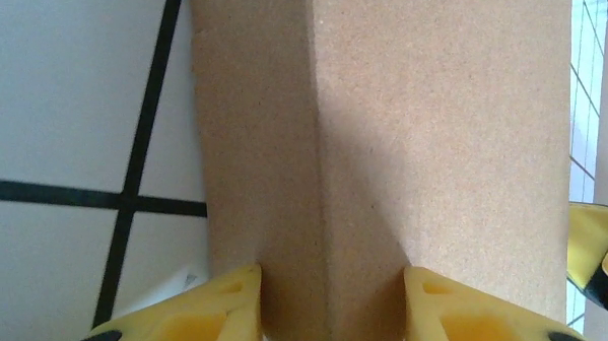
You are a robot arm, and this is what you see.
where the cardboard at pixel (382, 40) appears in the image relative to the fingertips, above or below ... above
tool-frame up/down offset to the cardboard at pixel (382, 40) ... 2.1 in up
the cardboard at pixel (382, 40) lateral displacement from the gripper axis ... 0.4 in to the right
